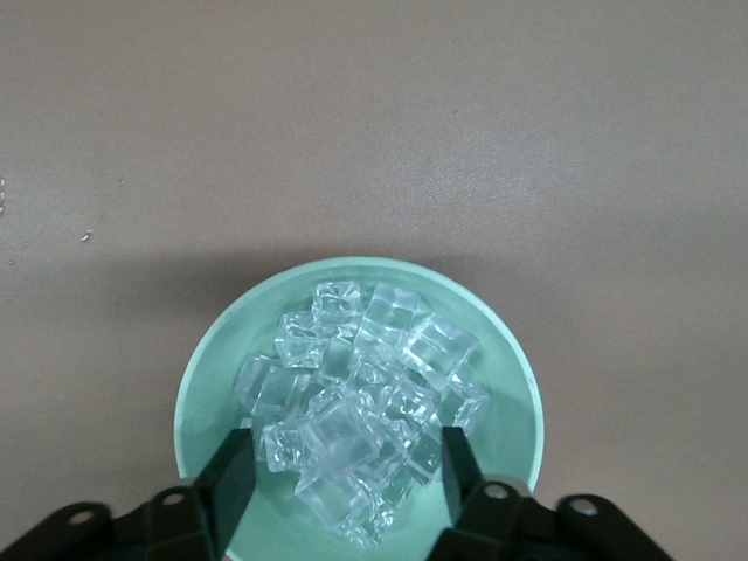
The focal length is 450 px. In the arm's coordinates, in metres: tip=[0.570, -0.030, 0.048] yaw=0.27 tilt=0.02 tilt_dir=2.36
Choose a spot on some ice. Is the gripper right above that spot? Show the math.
Ice: at (357, 403)
Going straight down, the gripper lands at: (350, 423)
Gap right in the image: about 0.002 m
Gap up in the image: about 0.009 m
Image right, in the arm's axes = (cos(yaw), sin(yaw)) = (cos(0.27), sin(0.27)) = (0.964, 0.267)
Image up, in the arm's axes = (-sin(yaw), cos(yaw)) = (-0.267, 0.964)
Move = gap right * image right + gap up * image up = 0.002 * (0.964, 0.267) + 0.009 * (-0.267, 0.964) = (0.000, 0.009) m
New position = tip + move = (0.570, -0.030) + (0.000, 0.009) = (0.570, -0.021) m
Distance to move = sqrt(0.000^2 + 0.009^2) = 0.009 m
Lined up (within 0.02 m)? 0.009 < 0.02, so yes
